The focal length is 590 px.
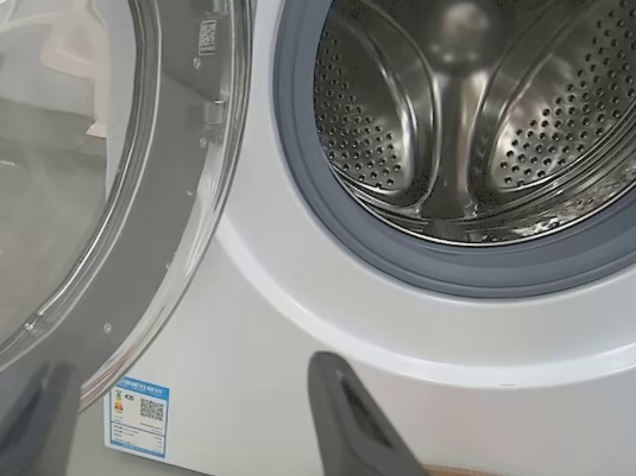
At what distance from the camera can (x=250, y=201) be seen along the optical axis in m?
0.46

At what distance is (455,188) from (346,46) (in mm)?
214

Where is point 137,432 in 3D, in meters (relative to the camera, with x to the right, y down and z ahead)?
(-0.190, 0.208, 0.585)

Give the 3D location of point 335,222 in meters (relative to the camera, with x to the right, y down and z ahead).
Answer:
(0.012, -0.011, 0.461)

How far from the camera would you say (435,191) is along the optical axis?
2.477 feet

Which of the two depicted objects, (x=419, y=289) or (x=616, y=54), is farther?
(x=616, y=54)

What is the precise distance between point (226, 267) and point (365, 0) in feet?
1.15

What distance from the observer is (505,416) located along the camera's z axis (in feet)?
1.69

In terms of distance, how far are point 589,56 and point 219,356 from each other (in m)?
0.48

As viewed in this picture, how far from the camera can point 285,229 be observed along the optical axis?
0.47 meters

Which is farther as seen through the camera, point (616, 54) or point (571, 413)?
point (616, 54)

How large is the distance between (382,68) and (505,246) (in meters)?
0.29

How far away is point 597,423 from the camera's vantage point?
0.51 m

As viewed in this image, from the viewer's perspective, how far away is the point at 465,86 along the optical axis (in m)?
0.70

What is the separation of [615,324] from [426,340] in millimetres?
138

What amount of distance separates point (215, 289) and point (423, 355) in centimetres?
18.5

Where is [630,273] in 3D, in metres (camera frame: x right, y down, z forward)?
(0.223, 0.027, 0.467)

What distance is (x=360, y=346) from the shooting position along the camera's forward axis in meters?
0.51

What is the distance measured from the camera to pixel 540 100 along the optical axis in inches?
26.71

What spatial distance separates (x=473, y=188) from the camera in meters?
0.74
